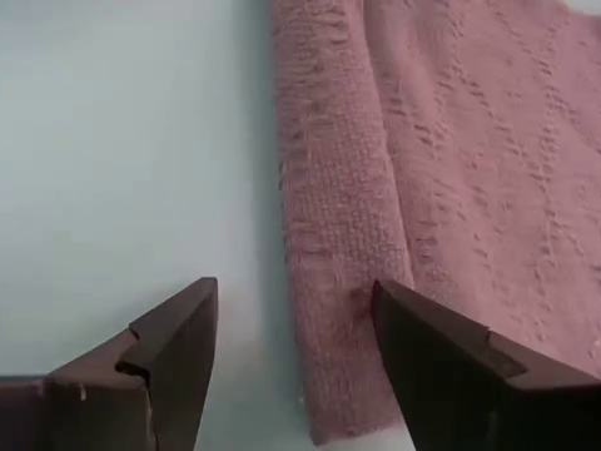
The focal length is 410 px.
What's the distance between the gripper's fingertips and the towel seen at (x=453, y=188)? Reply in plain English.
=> From the fingertips, the distance to the towel seen at (x=453, y=188) comes to 80 mm.
